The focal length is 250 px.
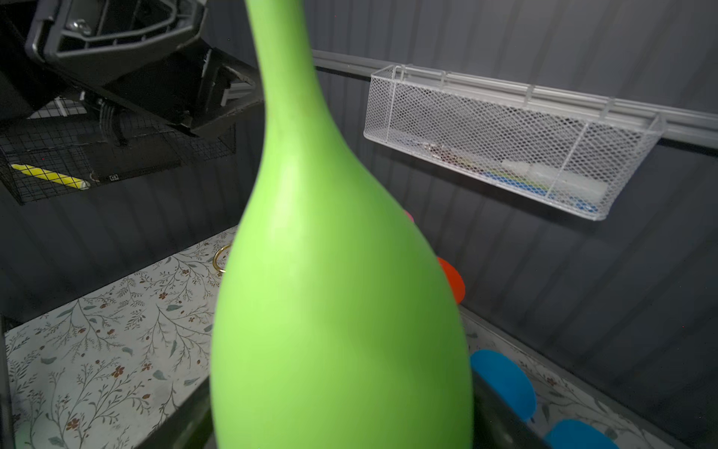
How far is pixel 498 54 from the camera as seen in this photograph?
422 millimetres

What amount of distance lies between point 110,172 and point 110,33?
45.2cm

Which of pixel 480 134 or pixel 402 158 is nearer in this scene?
pixel 480 134

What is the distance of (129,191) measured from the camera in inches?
24.54

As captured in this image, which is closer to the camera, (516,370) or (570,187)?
(516,370)

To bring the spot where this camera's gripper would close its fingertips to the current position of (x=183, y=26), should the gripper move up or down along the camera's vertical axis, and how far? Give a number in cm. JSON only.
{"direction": "up", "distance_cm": 13.9}

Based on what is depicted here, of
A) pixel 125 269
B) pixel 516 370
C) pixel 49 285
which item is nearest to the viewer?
pixel 516 370

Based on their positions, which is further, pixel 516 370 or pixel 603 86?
pixel 603 86

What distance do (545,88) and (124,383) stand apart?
851mm

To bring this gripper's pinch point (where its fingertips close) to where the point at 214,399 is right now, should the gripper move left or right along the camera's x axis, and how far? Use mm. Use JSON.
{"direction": "left", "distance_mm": 34}

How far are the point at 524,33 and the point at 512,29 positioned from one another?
0.060 feet

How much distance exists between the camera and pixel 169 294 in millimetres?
601

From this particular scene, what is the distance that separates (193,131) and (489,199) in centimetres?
52.8

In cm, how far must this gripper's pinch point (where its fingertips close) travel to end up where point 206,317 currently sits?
58.4

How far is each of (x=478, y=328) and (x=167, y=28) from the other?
0.691 meters

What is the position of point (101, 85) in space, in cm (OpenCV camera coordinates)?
(-14.0, -7.2, 14.4)

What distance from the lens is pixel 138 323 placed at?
54.0 centimetres

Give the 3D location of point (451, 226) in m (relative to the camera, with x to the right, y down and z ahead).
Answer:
(0.252, 0.018, 0.600)

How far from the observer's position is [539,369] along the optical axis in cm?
51.9

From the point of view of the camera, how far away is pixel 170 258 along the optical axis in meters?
0.694

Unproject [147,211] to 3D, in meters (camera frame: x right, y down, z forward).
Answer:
(-0.528, -0.019, 0.672)

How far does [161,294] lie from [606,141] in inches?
33.02

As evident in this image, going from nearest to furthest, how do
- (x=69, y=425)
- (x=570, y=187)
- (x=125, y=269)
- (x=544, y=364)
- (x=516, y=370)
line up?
(x=516, y=370) < (x=570, y=187) < (x=69, y=425) < (x=544, y=364) < (x=125, y=269)

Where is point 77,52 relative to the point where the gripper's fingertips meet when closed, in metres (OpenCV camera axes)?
(-0.135, -0.129, 0.033)

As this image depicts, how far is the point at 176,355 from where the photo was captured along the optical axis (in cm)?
49.3

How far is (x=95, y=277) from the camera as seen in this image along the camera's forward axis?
638 millimetres

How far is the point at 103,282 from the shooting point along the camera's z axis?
658 mm
